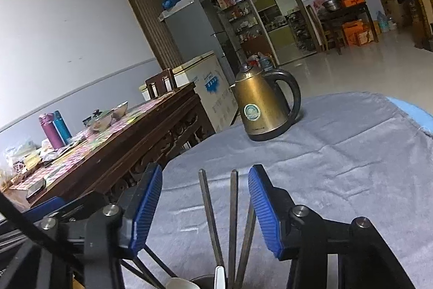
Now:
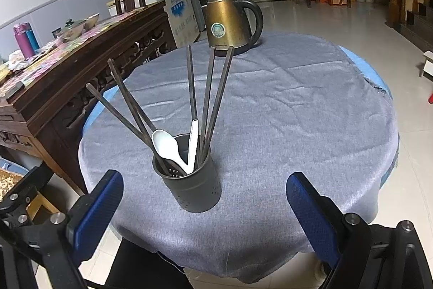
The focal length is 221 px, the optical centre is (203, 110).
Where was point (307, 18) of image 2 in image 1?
[341, 67]
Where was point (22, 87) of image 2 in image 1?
[43, 187]
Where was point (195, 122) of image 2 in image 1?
[219, 268]
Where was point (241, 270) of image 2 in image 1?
out of view
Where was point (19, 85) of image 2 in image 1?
[40, 184]
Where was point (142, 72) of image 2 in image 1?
[176, 166]
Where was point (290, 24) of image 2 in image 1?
[326, 78]
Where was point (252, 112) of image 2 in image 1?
hidden
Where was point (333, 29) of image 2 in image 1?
[369, 72]
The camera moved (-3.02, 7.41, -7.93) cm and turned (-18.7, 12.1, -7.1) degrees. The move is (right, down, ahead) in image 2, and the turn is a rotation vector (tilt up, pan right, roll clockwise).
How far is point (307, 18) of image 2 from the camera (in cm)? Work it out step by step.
Same point in image 1: (341, 67)
Lens distortion: too large to triangulate
Depth: about 272.2 cm
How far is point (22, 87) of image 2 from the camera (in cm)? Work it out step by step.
Same point in image 1: (43, 187)
Lens distortion: too large to triangulate
Depth: about 45.6 cm
